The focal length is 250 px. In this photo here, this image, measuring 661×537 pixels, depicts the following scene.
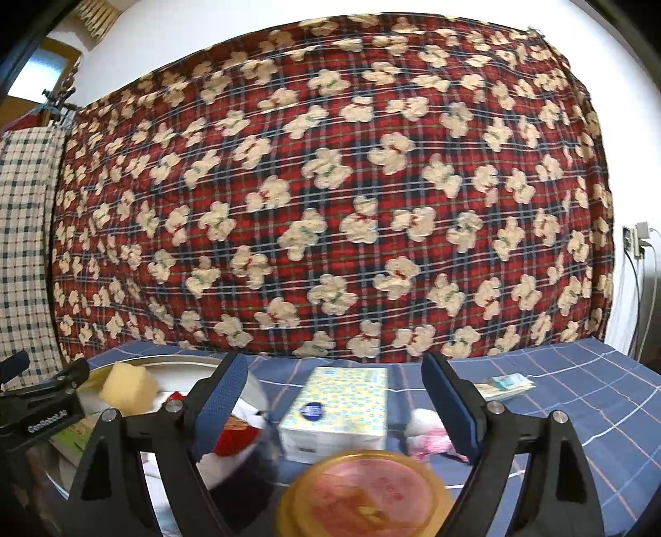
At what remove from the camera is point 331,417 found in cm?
20.6

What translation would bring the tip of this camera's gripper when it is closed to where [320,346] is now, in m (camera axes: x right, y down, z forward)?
(-0.025, 0.075, 0.318)

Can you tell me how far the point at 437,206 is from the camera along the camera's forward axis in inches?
15.32

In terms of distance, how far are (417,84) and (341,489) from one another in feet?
1.911

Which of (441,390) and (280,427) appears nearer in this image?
(441,390)

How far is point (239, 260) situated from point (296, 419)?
0.967 feet

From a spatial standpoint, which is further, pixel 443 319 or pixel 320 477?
pixel 443 319

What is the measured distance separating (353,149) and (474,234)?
25.5cm

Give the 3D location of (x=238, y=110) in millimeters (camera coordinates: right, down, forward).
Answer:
(-191, -353, 399)

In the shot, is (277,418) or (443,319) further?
(443,319)

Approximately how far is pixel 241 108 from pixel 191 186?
7.46 inches

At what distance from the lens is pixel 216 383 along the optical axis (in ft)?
0.280

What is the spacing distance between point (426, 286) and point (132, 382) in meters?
0.460

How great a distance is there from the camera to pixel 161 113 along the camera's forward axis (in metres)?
0.398

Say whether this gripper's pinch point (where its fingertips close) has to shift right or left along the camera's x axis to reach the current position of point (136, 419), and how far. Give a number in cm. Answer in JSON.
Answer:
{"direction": "left", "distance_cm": 6.9}

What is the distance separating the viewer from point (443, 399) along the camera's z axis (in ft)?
0.281

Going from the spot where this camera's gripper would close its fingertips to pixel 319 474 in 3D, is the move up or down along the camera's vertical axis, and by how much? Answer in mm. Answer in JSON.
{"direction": "down", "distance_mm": 92}

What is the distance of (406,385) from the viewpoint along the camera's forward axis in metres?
0.351

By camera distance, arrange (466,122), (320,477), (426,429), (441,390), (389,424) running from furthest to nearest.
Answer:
(466,122), (389,424), (426,429), (320,477), (441,390)

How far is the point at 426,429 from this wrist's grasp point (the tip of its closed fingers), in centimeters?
14.7

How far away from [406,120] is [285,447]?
1.609ft

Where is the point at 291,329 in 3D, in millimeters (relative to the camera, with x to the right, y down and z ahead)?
(-73, 79, 438)

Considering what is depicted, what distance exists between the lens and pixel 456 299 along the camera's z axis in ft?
1.379

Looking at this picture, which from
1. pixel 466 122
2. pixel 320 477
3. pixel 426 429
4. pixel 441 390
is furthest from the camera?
pixel 466 122

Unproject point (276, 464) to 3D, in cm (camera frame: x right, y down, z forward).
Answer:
(-5.5, 17.5, 19.7)

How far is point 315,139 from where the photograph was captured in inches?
14.83

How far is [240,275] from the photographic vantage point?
1.390 feet
